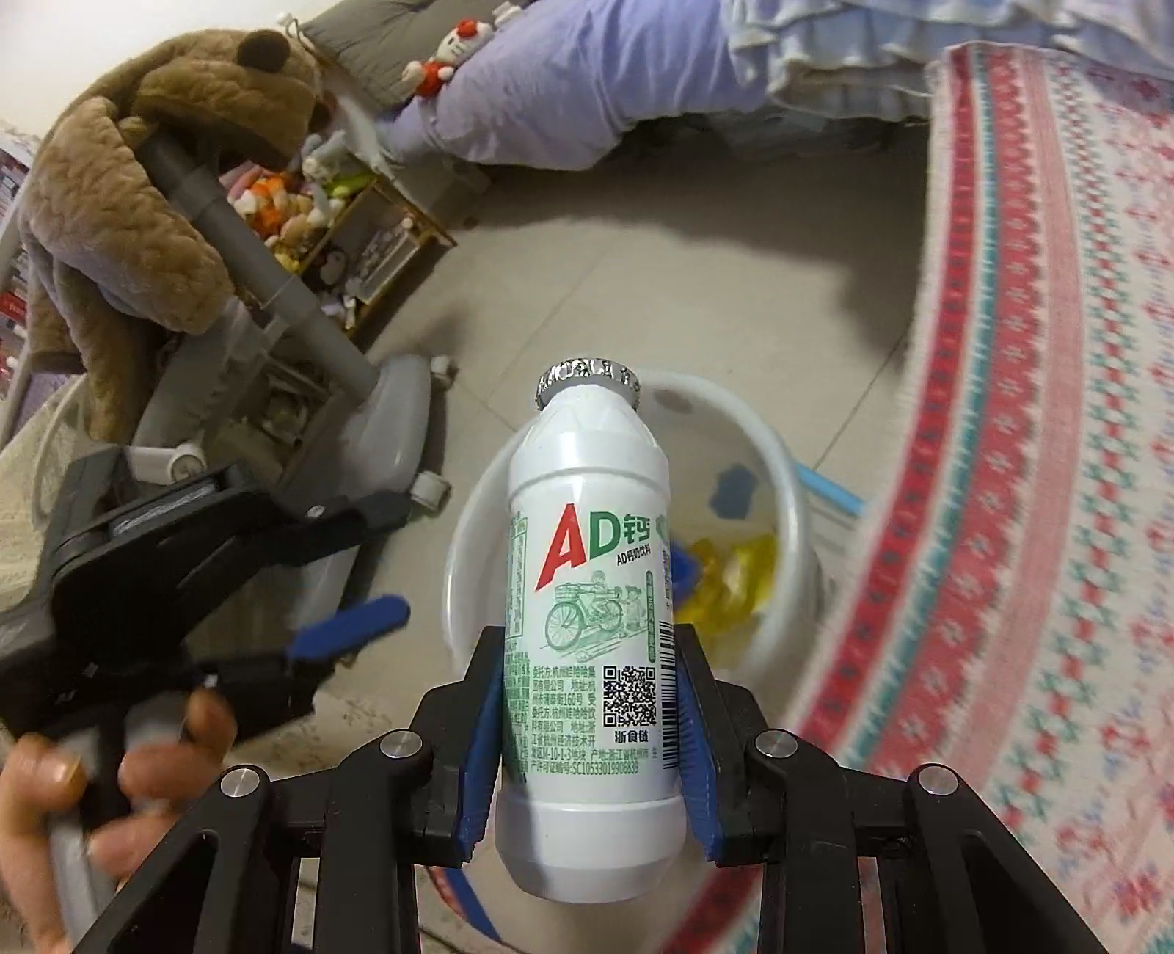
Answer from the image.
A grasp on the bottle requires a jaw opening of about 3.5 cm.
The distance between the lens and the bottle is 8.0 cm.
